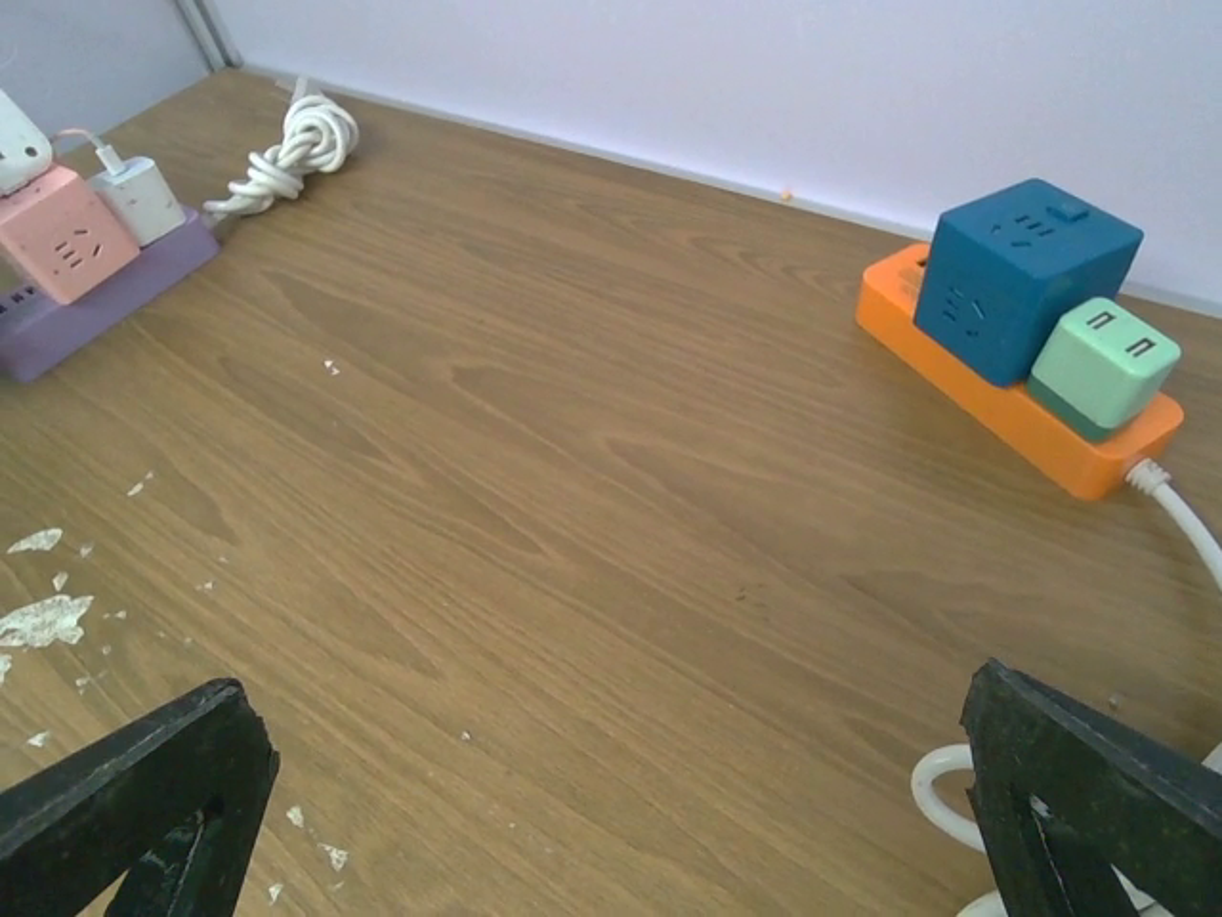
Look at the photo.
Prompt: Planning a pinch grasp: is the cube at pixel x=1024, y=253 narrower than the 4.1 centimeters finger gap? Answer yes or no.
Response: no

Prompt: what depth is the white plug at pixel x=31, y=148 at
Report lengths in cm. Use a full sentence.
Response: The camera sees the white plug at pixel x=31, y=148 at a depth of 43.8 centimeters.

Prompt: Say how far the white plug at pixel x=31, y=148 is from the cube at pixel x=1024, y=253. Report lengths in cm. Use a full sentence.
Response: The segment joining the white plug at pixel x=31, y=148 and the cube at pixel x=1024, y=253 has a length of 53.8 centimeters.

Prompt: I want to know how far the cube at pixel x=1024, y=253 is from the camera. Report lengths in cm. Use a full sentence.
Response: The cube at pixel x=1024, y=253 appears at a camera distance of 29.8 centimeters.

